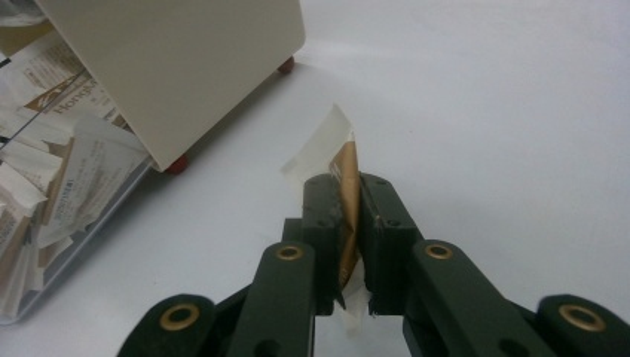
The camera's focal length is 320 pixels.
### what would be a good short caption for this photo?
gripper holding a small packet

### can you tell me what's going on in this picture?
a dark robotic gripper is pinching a thin brown and whitish packet above a white surface, with a clear container of packets and a beige box off to the left.

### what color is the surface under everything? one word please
white

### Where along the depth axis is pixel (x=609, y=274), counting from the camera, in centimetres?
The camera is 13.1 centimetres from pixel (x=609, y=274).

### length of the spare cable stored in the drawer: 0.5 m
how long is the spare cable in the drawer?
the spare cable is 0.5 m long.

